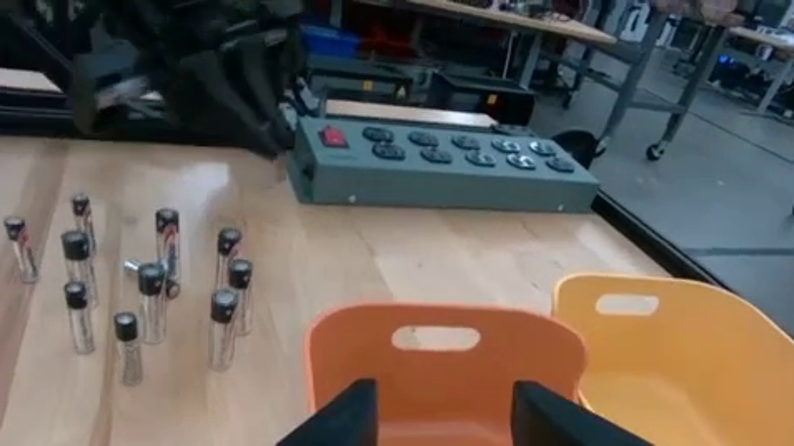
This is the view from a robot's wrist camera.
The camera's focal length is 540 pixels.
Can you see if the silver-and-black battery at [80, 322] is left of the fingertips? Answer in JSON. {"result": true}
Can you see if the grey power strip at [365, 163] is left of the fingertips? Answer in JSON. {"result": true}
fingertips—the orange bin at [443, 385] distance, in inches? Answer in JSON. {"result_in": 7.2}
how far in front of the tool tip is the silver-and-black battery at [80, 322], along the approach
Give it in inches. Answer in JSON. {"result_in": 6.9}
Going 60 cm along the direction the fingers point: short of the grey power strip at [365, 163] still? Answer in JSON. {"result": false}
